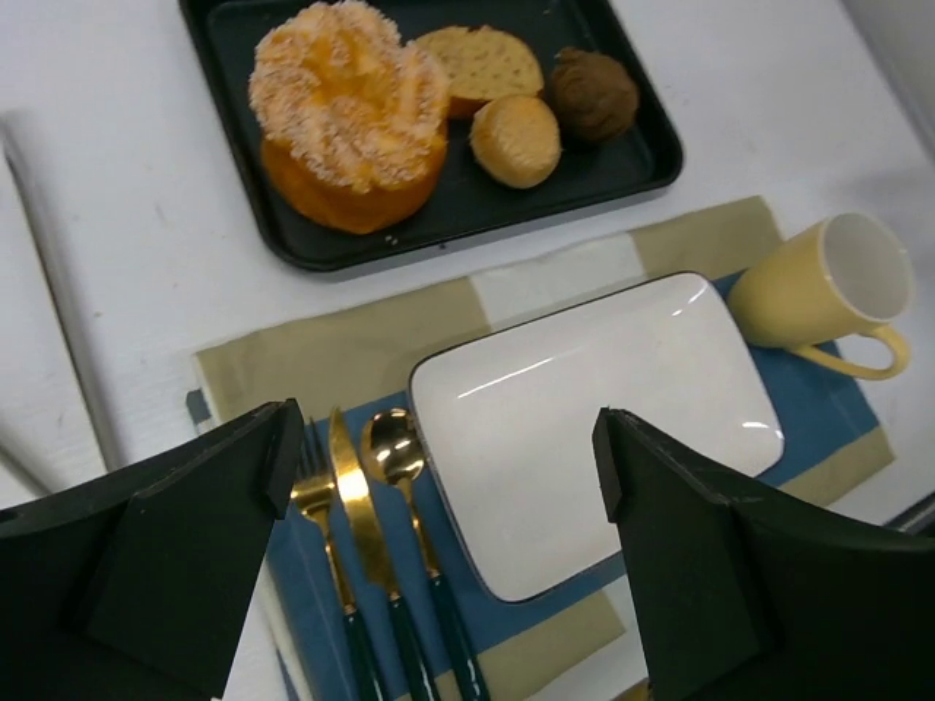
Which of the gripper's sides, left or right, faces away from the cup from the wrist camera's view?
left
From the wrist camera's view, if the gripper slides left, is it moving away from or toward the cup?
away from
